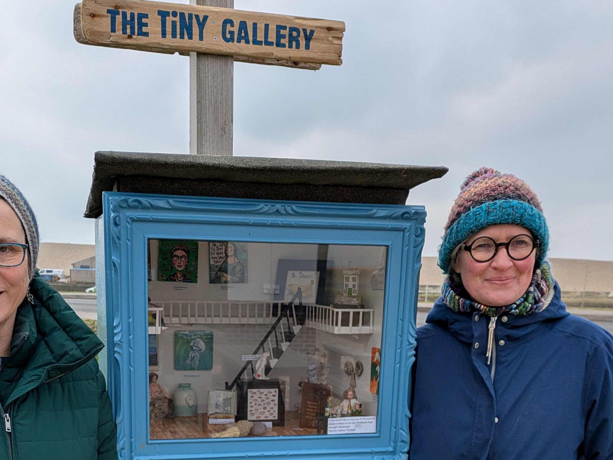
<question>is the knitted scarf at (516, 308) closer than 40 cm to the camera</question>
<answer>No.</answer>
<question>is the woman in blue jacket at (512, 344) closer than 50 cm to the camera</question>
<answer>No.</answer>
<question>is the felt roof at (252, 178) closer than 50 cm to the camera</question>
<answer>No.</answer>
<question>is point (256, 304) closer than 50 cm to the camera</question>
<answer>No.</answer>
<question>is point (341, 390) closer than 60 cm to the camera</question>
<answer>No.</answer>
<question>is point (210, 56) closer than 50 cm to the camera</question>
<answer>No.</answer>
